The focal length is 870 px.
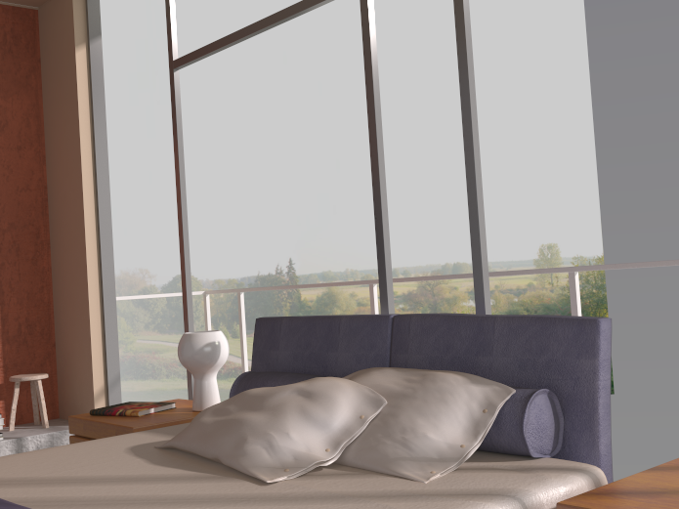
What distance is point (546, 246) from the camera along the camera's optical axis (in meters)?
22.7

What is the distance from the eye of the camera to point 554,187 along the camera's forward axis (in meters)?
22.7

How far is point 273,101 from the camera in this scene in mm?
22737

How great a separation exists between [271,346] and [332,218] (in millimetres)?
19150

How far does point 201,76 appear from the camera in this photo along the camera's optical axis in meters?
22.7

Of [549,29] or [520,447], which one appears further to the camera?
[549,29]

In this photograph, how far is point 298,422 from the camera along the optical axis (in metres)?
2.49

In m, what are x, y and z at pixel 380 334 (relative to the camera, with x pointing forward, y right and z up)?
(3.06, 0.15, -0.28)

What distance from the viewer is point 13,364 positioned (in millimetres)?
5890

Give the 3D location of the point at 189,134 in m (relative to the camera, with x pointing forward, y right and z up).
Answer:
(22.68, -3.92, 3.14)

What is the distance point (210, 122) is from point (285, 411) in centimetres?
2078

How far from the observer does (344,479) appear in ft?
7.45

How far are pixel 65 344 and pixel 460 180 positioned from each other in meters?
17.7

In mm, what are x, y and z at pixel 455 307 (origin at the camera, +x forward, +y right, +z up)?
(22613, 3044, -1380)

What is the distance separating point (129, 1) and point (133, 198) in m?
5.19

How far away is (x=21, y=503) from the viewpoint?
2262 mm

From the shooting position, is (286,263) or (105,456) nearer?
(105,456)

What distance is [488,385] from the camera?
8.06ft

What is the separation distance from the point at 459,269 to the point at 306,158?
4.95 m

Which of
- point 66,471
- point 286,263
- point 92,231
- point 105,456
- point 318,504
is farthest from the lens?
point 286,263

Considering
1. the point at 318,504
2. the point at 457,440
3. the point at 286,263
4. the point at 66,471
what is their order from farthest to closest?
the point at 286,263, the point at 66,471, the point at 457,440, the point at 318,504

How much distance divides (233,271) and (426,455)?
20.5 meters

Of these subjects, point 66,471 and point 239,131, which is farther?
point 239,131
